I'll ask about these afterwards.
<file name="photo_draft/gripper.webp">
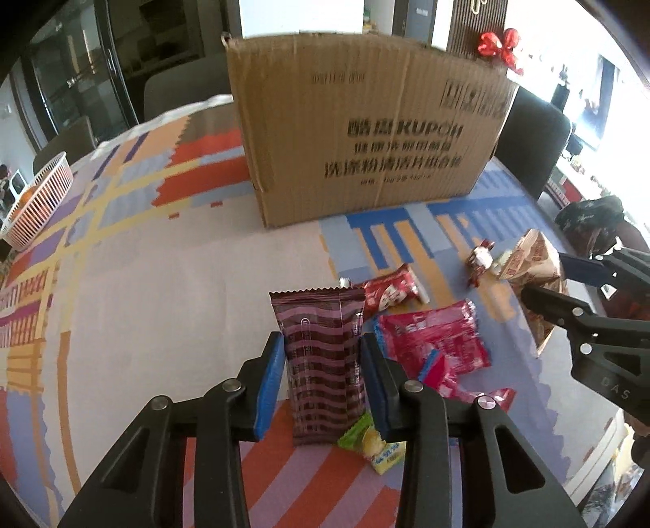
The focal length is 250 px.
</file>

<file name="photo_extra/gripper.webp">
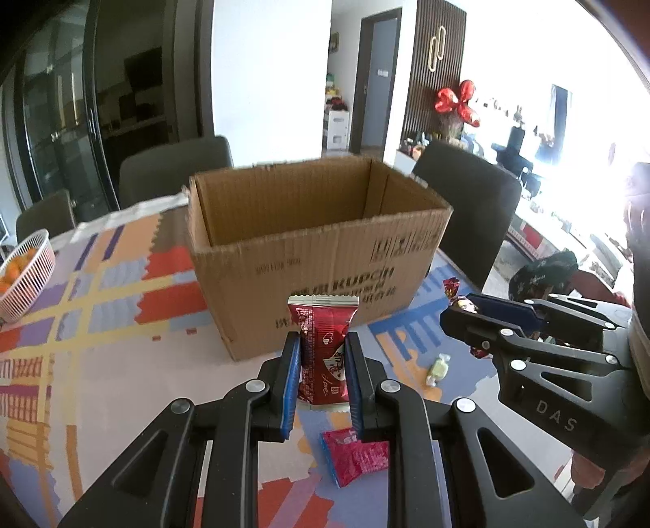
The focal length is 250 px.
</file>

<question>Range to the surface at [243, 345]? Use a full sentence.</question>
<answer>Looking through the camera, the surface at [243, 345] is about 0.25 meters away.</answer>
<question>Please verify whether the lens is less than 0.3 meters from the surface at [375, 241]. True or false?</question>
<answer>true</answer>
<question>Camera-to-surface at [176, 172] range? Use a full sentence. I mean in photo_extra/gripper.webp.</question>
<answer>Along the camera's viewing axis, the surface at [176, 172] is 0.61 meters out.</answer>
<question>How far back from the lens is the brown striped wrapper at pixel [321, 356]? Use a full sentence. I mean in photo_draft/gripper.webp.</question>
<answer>The brown striped wrapper at pixel [321, 356] appears at a camera distance of 0.11 meters.</answer>
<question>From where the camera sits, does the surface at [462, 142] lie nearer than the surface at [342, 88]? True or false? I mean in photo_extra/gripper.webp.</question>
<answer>true</answer>
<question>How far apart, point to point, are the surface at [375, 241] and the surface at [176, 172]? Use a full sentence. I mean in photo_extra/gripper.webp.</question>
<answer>The surface at [375, 241] and the surface at [176, 172] sit about 0.68 meters from each other.</answer>
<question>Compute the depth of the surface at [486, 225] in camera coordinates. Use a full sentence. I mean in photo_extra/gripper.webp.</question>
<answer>Measured from the camera, the surface at [486, 225] is 0.61 meters away.</answer>
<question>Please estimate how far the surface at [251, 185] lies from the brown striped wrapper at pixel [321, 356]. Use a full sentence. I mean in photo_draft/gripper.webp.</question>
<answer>The 3D distance between the surface at [251, 185] and the brown striped wrapper at pixel [321, 356] comes to 0.20 meters.</answer>
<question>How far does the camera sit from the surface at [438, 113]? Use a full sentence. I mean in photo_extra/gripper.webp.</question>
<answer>The z-distance from the camera to the surface at [438, 113] is 2.03 meters.</answer>
